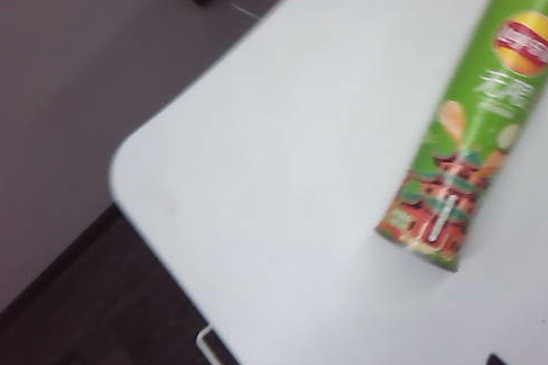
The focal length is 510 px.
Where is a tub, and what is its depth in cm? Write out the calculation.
Pixel: (479, 122)
Endpoints: (441, 101), (517, 138)
Span in the image = √((517 − 441)² + (138 − 101)²) = 85 px
Actual span ≈ 5.9 cm
Distance from the camera = focal length × actual span ÷ span in the image = 510 × 5.9 ÷ 85 = 35.4 cm
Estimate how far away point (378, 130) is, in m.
0.436
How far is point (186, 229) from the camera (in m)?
0.472
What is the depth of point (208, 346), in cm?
48.1
